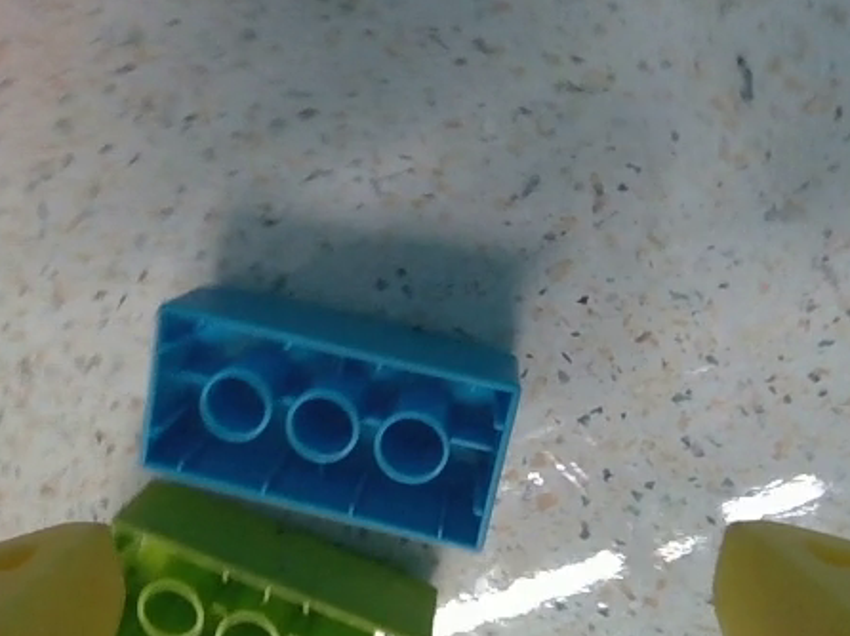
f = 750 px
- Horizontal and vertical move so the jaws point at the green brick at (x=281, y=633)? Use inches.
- Left: 1.0 inches, down: 1.9 inches
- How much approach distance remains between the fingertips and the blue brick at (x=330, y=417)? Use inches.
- 1.7 inches
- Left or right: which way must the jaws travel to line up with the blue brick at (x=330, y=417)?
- Left
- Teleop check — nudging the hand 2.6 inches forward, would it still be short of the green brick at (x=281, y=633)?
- No
